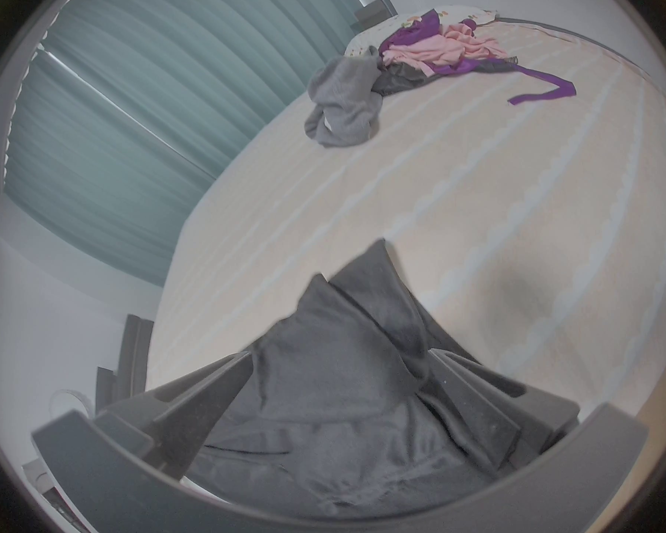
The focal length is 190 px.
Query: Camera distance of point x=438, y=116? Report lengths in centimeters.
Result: about 21.5 centimeters
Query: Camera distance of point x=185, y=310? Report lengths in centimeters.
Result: about 47.6 centimeters
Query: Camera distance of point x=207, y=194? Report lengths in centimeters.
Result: about 107.2 centimeters
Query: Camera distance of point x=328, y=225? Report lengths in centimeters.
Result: about 24.8 centimeters
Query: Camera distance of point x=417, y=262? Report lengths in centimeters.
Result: about 16.7 centimeters
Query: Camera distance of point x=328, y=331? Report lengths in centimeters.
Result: about 17.6 centimeters
